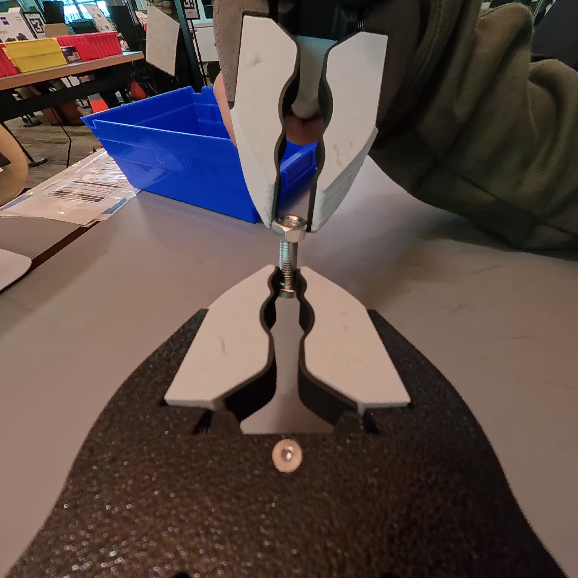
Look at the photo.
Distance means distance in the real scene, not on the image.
Q1. distance between point (210, 302) and point (79, 56)?
A1. 88.3 inches

Q2. What's the distance from my viewpoint to point (29, 230)?
A2. 13.7 inches

Q3. So which is further, point (436, 289) or point (209, 267)?
A3. point (209, 267)

